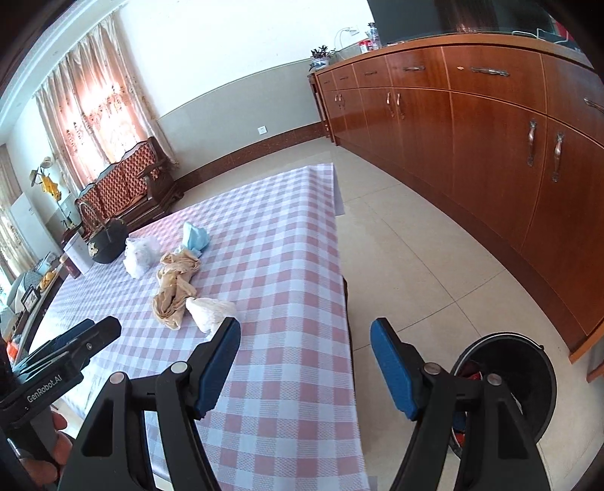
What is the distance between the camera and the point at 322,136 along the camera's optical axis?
7.915 feet

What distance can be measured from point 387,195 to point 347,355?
3.674 ft

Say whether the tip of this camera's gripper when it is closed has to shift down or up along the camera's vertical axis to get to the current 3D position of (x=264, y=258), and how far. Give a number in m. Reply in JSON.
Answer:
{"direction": "up", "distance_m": 0.038}

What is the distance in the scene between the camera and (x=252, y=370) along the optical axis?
16.6 cm

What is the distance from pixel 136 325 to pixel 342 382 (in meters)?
0.275

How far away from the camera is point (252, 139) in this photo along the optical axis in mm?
2306

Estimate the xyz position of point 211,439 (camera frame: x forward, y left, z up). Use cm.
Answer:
(12.6, 7.0, -13.5)

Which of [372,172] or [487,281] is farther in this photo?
[372,172]

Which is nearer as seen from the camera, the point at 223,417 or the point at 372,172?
the point at 223,417

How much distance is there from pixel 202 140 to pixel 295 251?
259.2cm

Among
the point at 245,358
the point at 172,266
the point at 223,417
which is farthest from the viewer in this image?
the point at 172,266

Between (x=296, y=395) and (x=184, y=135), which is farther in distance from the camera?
(x=184, y=135)

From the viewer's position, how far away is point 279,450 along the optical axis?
0.113 meters

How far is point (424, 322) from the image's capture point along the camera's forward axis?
599mm

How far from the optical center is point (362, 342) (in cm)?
62.0

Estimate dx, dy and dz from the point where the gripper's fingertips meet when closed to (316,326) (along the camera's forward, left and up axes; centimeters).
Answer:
(6.5, -1.0, -2.0)

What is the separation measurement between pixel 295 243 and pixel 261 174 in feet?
6.205

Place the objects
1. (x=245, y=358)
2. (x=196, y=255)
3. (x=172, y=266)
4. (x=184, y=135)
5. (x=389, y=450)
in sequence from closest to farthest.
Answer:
(x=245, y=358), (x=172, y=266), (x=196, y=255), (x=389, y=450), (x=184, y=135)

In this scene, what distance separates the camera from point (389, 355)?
8.7 cm

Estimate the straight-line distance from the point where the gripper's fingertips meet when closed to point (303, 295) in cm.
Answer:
8.3

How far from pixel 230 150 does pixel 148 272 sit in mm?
2418

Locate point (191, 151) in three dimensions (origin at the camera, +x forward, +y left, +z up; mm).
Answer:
(2216, 1282, 1247)

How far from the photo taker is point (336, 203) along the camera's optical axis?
515 mm

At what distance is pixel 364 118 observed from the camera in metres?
1.229

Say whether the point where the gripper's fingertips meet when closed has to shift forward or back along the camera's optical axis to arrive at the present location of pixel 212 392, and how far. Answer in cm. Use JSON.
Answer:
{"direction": "back", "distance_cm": 5.7}

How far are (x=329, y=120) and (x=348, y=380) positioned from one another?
2.189m

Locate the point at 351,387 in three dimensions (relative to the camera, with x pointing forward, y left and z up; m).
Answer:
(0.166, -0.039, -0.103)
